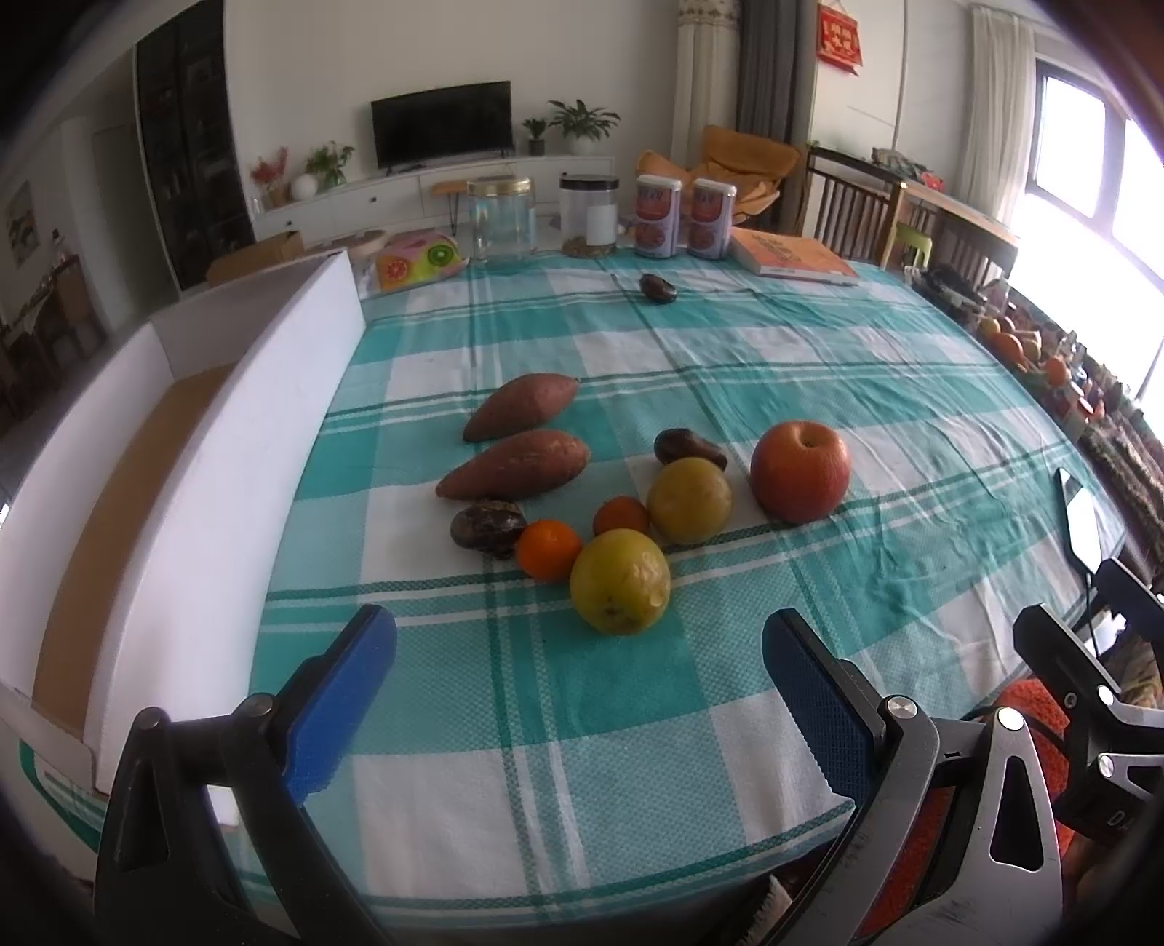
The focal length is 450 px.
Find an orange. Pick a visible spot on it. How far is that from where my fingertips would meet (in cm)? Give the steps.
Where the fingertips would meet: pixel (575, 599), depth ~ 13.1 cm
Orange: pixel (547, 550), depth ~ 23.2 cm
Forward = object depth - fingertip depth = 23.2 - 13.1 = 10.1 cm
Right of the fingertips ~ -1.5 cm
Down from the fingertips ~ 0.1 cm
Distance = sqrt(forward**2 + right**2 + down**2) = sqrt(10.1**2 + (-1.5)**2 + 0.1**2) = 10.2 cm
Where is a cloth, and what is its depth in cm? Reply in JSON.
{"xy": [531, 770], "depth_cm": 17.6}
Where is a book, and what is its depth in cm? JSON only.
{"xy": [770, 254], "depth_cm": 57.8}
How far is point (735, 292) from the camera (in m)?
0.520
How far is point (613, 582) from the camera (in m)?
0.199
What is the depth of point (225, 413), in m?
0.195
